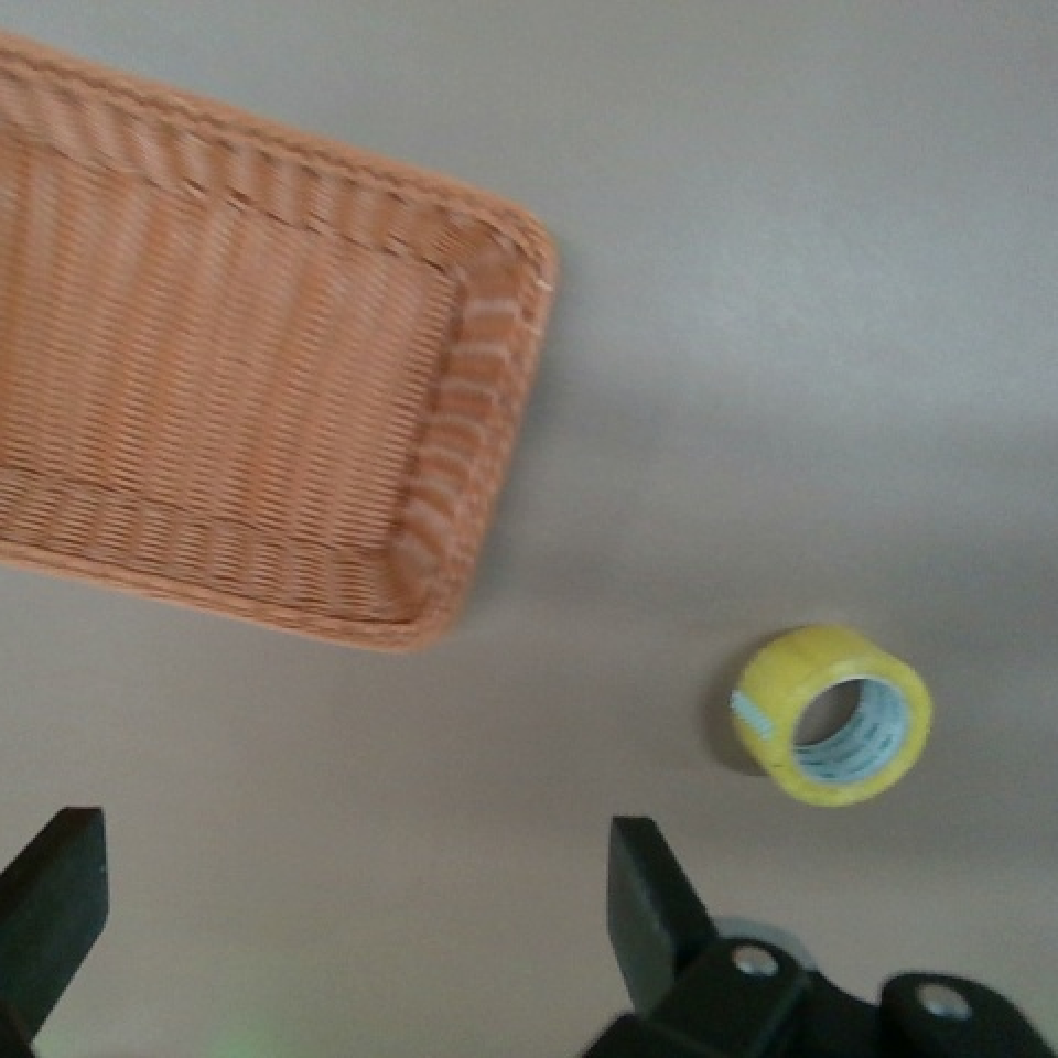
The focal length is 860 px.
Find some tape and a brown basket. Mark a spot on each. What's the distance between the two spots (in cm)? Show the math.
Tape: at (843, 770), depth ≈ 57.5 cm
Brown basket: at (164, 342), depth ≈ 47.2 cm
Difference in the image plane ≈ 50.5 cm
Depth difference = 57.5 − 47.2 = 10.3 cm
Distance = √(difference in the image plane² + depth difference²) = √(50.5² + 10.3²) = 51.5 cm
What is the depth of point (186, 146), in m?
0.411
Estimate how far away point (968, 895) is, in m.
0.657
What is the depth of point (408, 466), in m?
0.505
